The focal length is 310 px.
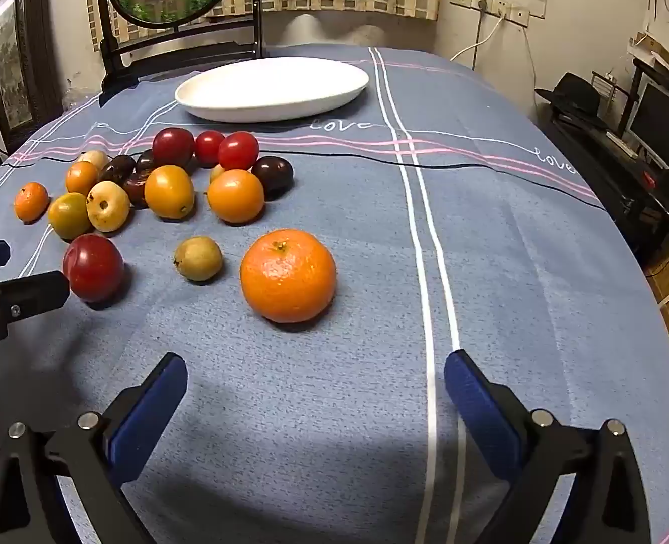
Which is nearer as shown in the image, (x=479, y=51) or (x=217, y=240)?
(x=217, y=240)

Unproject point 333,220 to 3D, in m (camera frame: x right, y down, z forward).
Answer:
(0.000, -0.034, 0.201)

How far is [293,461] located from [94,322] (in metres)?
0.137

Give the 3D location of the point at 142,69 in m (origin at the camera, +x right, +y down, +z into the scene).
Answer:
(-0.404, -0.433, 0.458)

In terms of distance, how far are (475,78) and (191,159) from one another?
0.548 meters

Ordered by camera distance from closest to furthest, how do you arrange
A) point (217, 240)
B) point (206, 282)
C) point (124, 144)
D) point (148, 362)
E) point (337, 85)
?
point (148, 362) → point (206, 282) → point (217, 240) → point (124, 144) → point (337, 85)

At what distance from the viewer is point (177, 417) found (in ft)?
0.378

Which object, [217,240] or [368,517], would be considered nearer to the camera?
[368,517]

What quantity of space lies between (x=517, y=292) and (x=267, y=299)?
0.460 ft

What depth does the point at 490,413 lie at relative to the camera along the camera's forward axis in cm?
7.7

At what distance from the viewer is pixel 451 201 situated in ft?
0.703

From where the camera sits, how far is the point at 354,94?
305 mm

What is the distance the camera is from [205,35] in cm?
89.6

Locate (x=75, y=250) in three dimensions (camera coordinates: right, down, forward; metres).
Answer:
(-0.147, -0.011, 0.130)

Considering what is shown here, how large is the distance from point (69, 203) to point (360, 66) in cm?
47.2

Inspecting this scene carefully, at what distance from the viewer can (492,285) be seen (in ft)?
0.538

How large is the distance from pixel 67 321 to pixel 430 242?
0.237 meters

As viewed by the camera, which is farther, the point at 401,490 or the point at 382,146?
the point at 382,146

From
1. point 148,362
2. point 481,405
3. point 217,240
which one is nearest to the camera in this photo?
point 481,405

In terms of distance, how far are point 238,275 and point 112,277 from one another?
0.249ft

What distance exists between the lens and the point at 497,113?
0.339 metres

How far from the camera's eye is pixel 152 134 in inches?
11.64

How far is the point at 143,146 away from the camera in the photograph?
0.912ft
